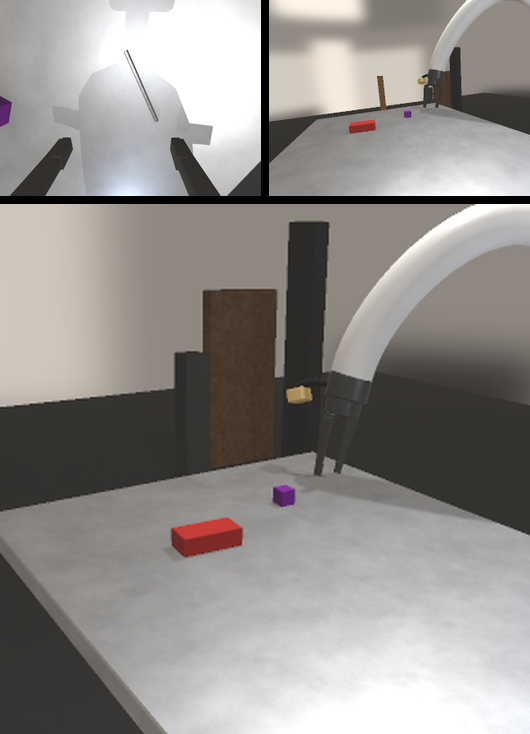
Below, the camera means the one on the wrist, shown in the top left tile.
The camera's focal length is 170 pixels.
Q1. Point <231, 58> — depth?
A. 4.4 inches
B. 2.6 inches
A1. A

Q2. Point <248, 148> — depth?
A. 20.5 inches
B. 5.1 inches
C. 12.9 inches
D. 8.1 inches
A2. B

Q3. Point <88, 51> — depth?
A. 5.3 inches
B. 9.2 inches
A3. A

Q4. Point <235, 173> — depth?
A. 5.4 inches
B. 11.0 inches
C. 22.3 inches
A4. A

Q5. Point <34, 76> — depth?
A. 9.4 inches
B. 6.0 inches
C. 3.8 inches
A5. B

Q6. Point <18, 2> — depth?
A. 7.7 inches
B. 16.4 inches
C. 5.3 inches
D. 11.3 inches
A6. C

